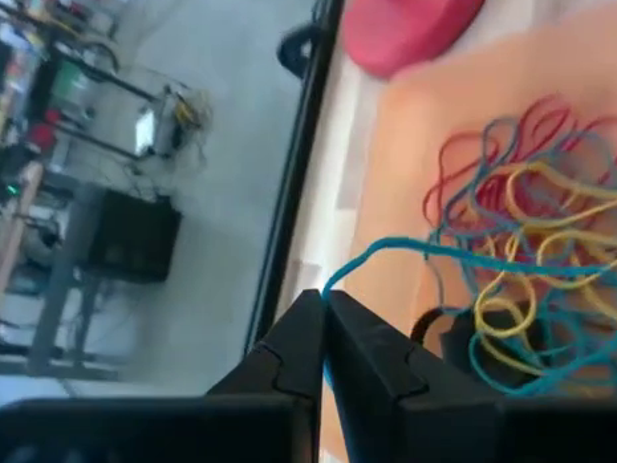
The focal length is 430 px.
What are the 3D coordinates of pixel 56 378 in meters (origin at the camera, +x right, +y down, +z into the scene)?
(-1.585, 0.925, 2.589)

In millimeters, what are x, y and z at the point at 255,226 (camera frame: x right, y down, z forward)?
(-264, -26, 2103)

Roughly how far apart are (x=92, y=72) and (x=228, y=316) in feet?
7.785

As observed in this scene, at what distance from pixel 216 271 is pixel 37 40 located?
206.2 centimetres

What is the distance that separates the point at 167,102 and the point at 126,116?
540 millimetres

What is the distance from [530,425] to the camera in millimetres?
36

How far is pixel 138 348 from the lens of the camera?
8.826 feet

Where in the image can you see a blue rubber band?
(389,246)

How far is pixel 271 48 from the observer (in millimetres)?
2461

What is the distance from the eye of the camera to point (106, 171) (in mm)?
3393

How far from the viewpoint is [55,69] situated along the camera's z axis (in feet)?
9.516

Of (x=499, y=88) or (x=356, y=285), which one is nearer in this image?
(x=499, y=88)

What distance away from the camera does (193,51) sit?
3402mm

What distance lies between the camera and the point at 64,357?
286.2 cm

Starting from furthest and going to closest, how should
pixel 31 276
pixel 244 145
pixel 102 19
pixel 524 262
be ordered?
pixel 102 19
pixel 31 276
pixel 244 145
pixel 524 262

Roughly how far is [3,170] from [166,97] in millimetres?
1238

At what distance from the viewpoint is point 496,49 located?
30.5cm

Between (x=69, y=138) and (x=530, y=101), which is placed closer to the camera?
(x=530, y=101)
